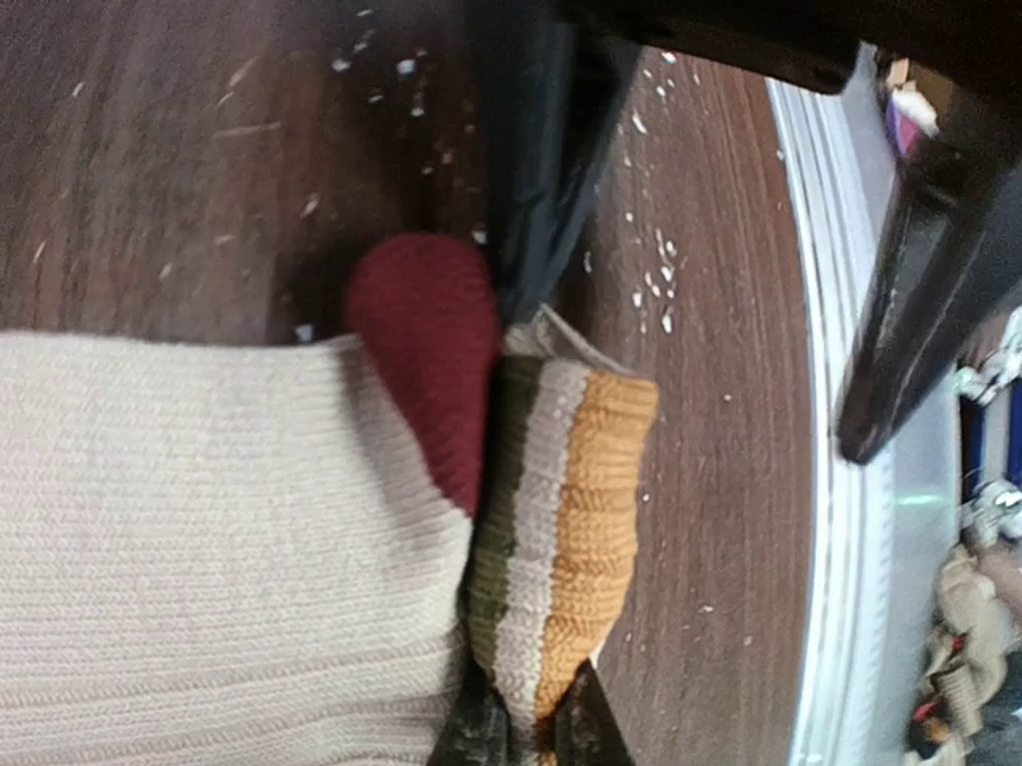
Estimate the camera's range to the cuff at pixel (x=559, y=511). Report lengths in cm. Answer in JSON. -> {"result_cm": 7.5}
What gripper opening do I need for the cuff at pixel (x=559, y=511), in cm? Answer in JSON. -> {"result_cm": 2.4}
